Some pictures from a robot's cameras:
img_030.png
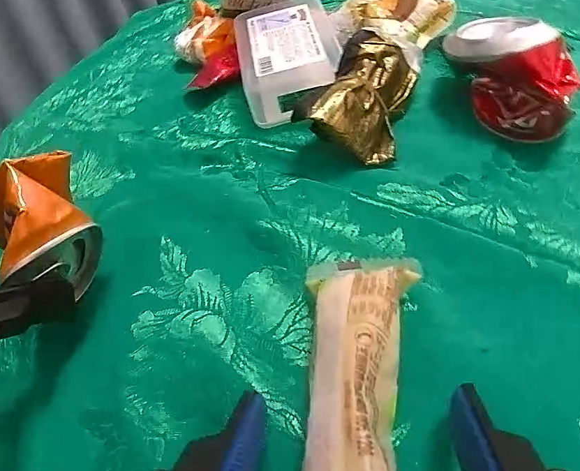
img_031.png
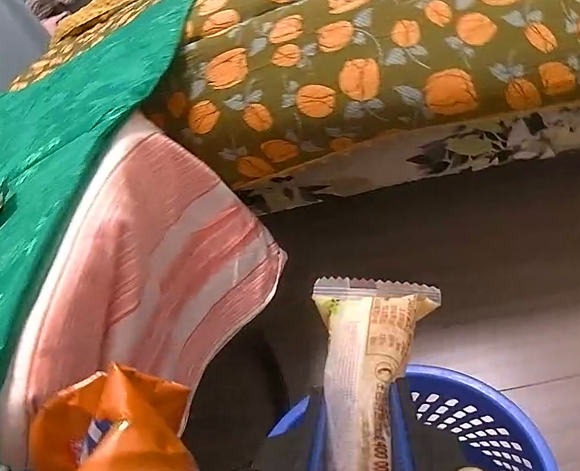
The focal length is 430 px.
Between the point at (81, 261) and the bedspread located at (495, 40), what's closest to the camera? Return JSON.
{"estimate": "point at (81, 261)"}
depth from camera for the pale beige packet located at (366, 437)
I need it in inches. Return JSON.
{"estimate_in": 3.8}
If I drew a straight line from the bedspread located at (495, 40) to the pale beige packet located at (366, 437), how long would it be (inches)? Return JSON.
{"estimate_in": 15.4}
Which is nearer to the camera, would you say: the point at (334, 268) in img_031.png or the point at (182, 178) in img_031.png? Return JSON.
{"estimate": "point at (182, 178) in img_031.png"}
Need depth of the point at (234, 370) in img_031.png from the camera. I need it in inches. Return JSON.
{"estimate_in": 26.8}
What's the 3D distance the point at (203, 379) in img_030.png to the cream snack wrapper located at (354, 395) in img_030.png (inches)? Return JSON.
{"estimate_in": 2.5}
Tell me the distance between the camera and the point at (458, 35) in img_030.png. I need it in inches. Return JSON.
{"estimate_in": 7.9}
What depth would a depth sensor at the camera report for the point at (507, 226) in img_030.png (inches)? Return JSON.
{"estimate_in": 6.4}
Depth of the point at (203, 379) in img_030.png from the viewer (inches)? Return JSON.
{"estimate_in": 5.9}
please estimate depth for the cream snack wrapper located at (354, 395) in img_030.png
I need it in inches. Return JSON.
{"estimate_in": 4.5}
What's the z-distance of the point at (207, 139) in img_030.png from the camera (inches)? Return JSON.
{"estimate_in": 10.0}
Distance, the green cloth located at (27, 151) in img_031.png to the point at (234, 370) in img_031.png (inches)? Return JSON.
{"estimate_in": 18.2}
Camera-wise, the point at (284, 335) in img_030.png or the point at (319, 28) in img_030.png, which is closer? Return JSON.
{"estimate": "point at (284, 335) in img_030.png"}
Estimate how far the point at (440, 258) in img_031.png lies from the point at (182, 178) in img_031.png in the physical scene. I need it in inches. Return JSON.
{"estimate_in": 17.5}
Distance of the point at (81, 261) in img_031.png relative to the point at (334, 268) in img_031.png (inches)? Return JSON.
{"estimate_in": 21.4}
